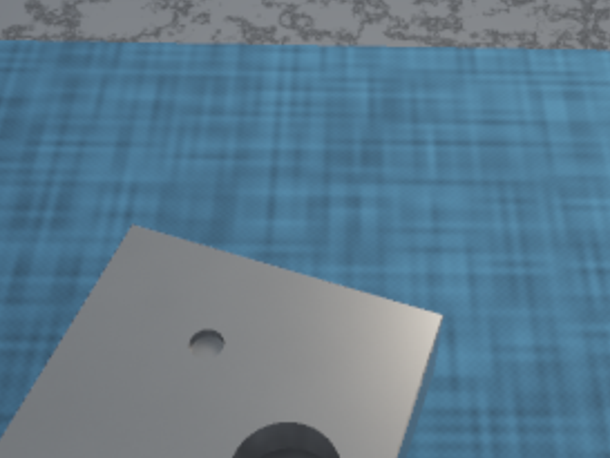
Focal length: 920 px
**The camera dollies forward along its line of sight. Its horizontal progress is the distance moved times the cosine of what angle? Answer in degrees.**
~53°

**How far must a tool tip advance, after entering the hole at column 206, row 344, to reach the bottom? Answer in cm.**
~0.3 cm

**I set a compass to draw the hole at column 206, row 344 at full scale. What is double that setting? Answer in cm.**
~0.9 cm

